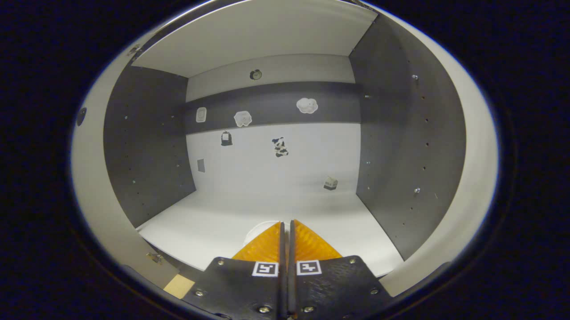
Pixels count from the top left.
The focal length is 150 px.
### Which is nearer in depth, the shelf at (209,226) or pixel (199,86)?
I'd say the shelf at (209,226).

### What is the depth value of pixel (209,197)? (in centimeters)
Approximately 37 cm.

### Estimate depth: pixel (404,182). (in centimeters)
It's about 15 cm away.

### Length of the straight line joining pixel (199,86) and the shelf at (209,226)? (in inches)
17 in

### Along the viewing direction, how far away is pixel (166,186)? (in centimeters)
Depth: 28 cm.

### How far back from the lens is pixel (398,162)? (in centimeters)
Approximately 17 cm.

